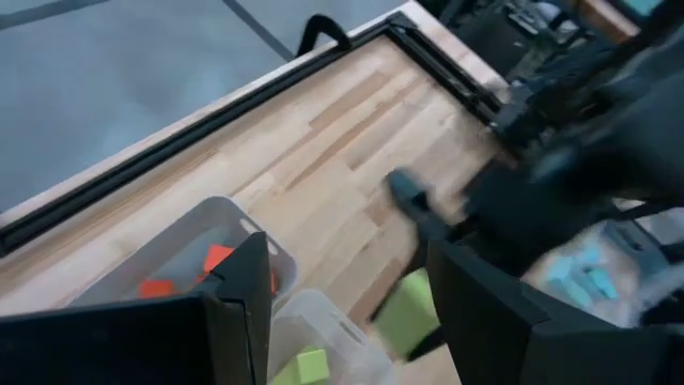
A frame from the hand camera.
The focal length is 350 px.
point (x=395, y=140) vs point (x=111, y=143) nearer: Point (x=395, y=140)
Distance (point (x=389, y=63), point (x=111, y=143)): 115.8 centimeters
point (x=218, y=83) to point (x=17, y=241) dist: 140.2 centimeters
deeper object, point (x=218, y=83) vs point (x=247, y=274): Point (x=218, y=83)
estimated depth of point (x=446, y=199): 61.4 centimeters
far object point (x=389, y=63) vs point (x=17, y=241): Point (x=389, y=63)
